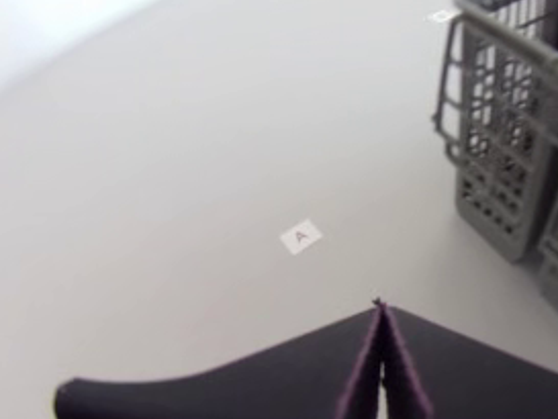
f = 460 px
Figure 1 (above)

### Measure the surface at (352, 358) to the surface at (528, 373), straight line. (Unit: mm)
27

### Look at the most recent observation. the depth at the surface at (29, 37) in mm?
437

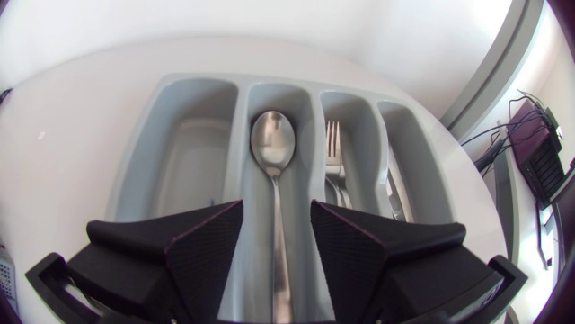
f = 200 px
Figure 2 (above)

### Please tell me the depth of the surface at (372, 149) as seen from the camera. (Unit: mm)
182

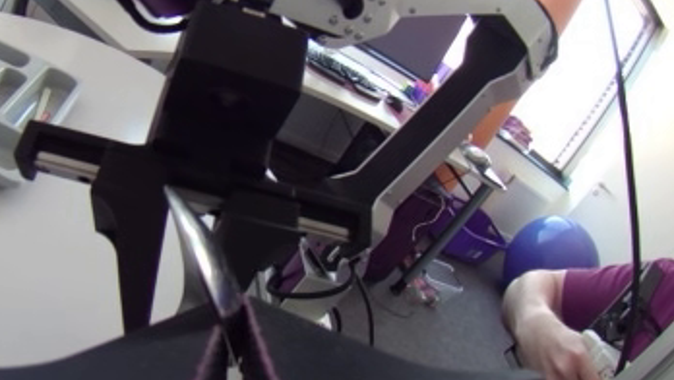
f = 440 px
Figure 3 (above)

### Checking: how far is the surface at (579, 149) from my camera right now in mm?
3280

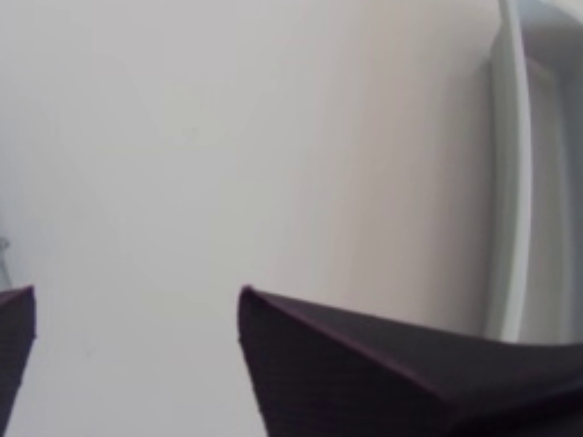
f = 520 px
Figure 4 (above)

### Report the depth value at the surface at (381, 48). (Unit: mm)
341

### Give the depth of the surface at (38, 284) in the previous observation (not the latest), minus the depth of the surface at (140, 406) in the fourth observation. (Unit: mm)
126

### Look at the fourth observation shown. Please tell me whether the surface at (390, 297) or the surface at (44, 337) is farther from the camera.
surface at (390, 297)

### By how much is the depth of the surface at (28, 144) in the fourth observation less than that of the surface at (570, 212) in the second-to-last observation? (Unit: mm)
2901

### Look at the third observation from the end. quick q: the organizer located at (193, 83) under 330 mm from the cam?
yes

